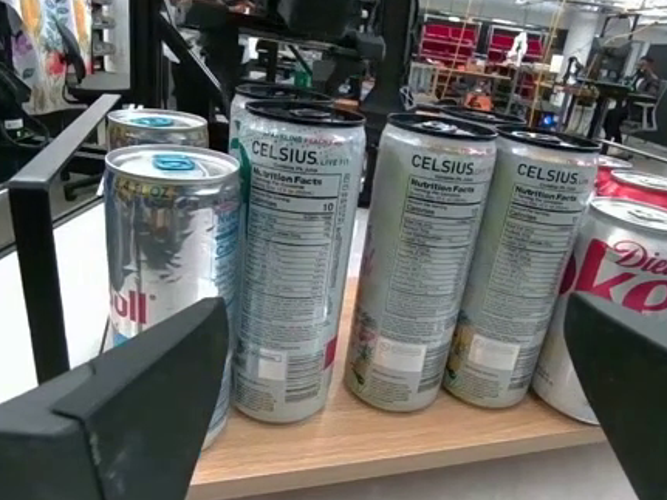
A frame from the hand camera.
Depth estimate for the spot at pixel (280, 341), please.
24.2 cm.
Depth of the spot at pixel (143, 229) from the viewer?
19.4 cm.
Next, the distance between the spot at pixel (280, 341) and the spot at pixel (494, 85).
422.0 cm.
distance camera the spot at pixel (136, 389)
7.1 cm.
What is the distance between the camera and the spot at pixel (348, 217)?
23.4 cm.
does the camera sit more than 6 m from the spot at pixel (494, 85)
No.
